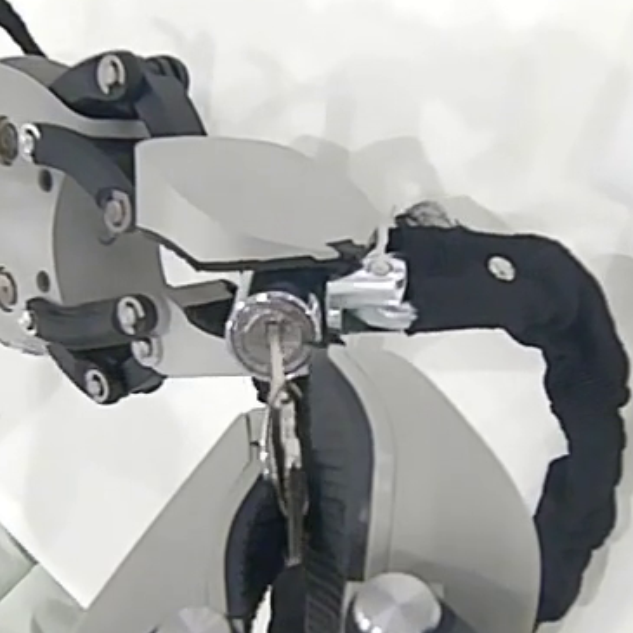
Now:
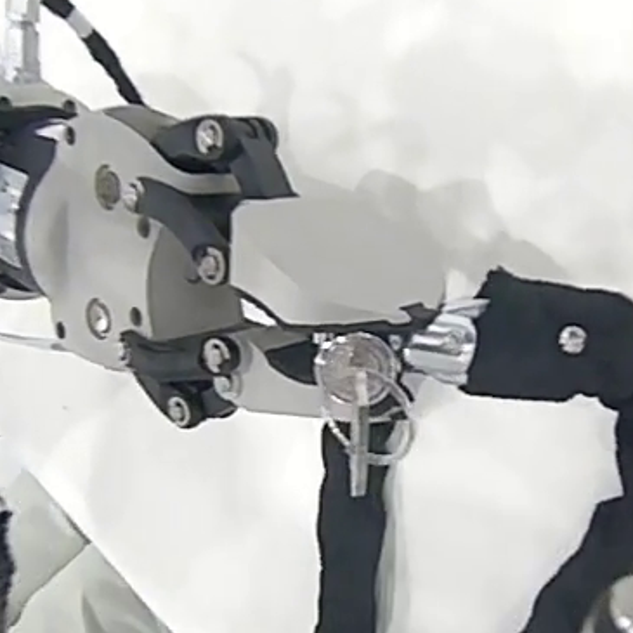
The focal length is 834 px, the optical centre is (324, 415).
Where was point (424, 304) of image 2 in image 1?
[353, 240]
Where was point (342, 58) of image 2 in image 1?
[263, 21]
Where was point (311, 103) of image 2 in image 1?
[233, 68]
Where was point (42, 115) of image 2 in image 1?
out of view
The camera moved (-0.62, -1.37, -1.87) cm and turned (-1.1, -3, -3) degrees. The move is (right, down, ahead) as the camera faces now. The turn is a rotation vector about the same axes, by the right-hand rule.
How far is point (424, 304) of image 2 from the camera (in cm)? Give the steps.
In image 1: (353, 240)
Lens distortion: small
Without the rotation = (353, 240) rotated by (1.1, 3, 3) degrees = (407, 225)
Parallax in y = 225 - 304 = -79 px
Pixels from centre = 225 - 415 = -190 px
Depth = (focal length * move down - pixels from centre * move ahead) / parallax = (834 * (-1.37) - (-190) * (-1.87)) / (-79) = (-1142.58 - 355.3) / (-79) = -1497.88 / (-79) = 19.0 cm
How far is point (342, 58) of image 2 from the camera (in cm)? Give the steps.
In image 1: (263, 21)
Lens distortion: small
Without the rotation = (263, 21) rotated by (1.1, 3, 3) degrees = (328, 0)
Parallax in y = 0 - 58 = -58 px
Pixels from centre = 0 - 415 = -415 px
Depth = (focal length * move down - pixels from centre * move ahead) / parallax = (834 * (-1.37) - (-415) * (-1.87)) / (-58) = (-1142.58 - 776.05) / (-58) = -1918.63 / (-58) = 33.1 cm
